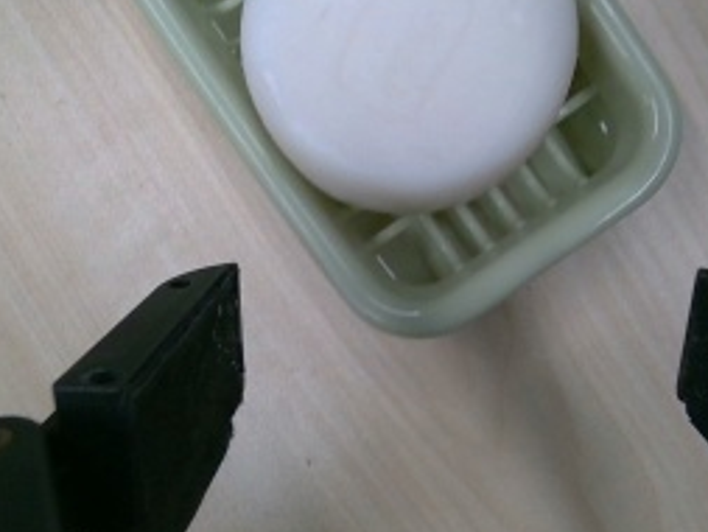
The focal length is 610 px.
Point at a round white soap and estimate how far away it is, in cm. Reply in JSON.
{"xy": [409, 12], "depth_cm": 11.2}
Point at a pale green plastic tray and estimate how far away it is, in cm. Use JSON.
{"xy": [474, 264], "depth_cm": 14.1}
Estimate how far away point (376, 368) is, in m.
0.17
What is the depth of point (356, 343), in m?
0.17
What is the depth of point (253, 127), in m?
0.13
